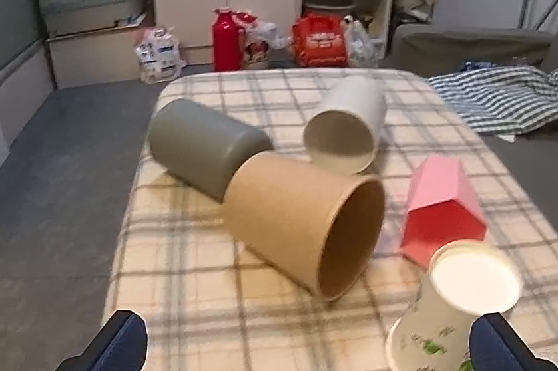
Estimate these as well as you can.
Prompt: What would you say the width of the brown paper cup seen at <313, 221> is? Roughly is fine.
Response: 7 centimetres

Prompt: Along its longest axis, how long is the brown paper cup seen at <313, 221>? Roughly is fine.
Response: I'd guess 11 centimetres.

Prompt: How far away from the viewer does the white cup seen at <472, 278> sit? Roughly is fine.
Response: About 20 centimetres.

